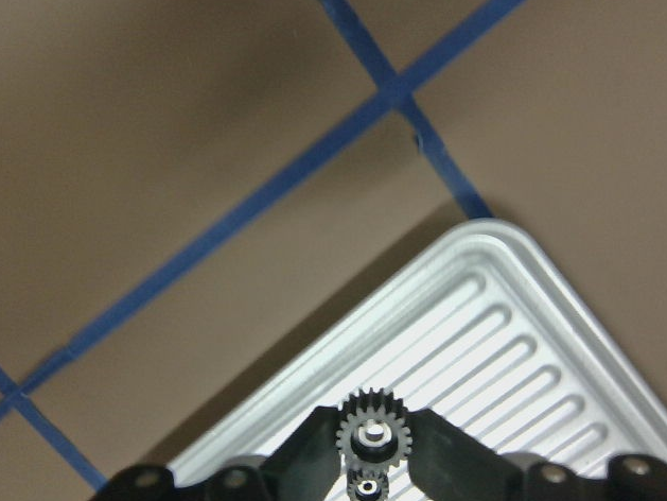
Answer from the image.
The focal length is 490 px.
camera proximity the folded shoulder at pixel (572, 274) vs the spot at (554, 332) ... folded shoulder not found
